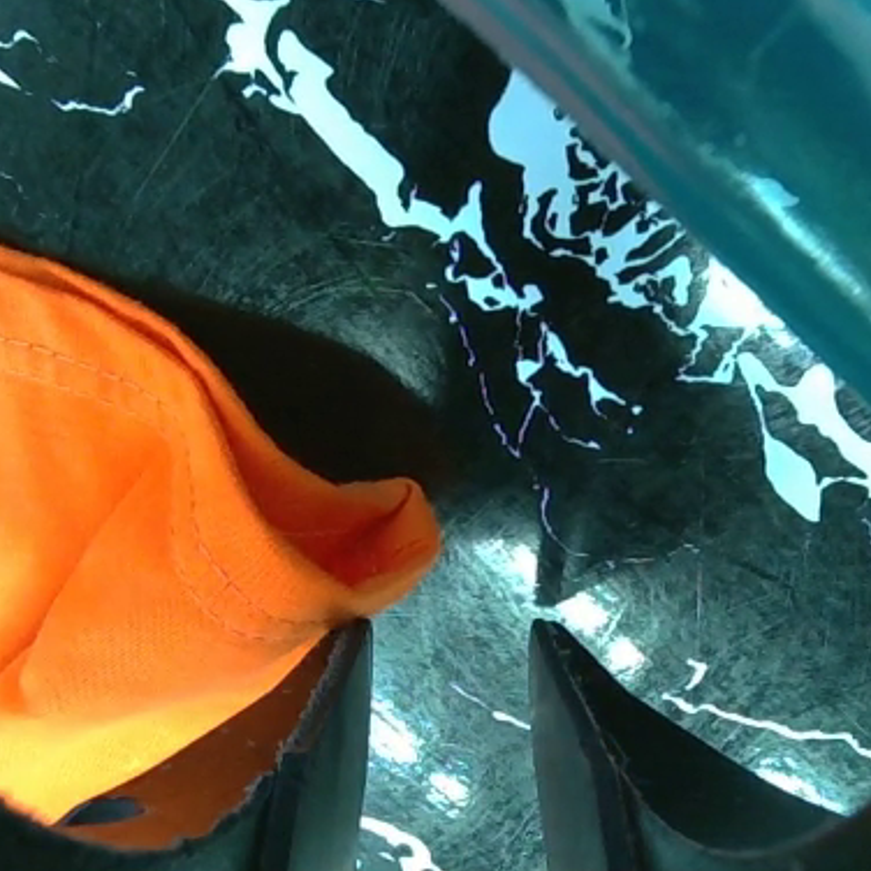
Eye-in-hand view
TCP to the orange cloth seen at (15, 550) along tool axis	2.1cm
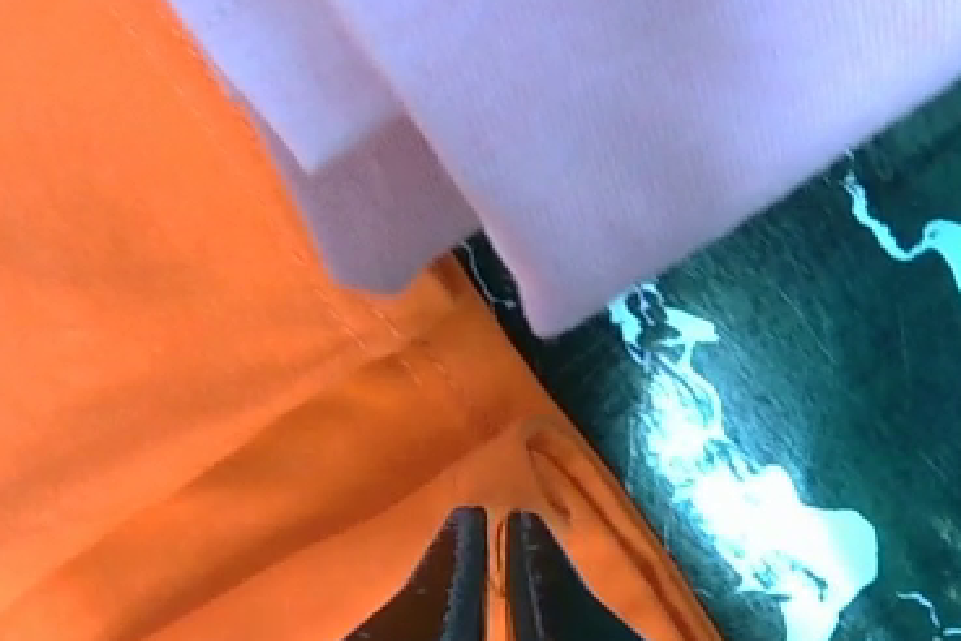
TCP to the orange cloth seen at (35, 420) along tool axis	3.6cm
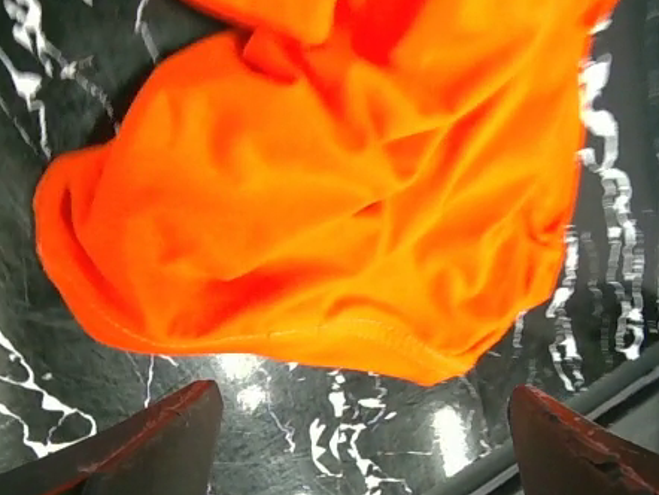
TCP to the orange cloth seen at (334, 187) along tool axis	10.9cm
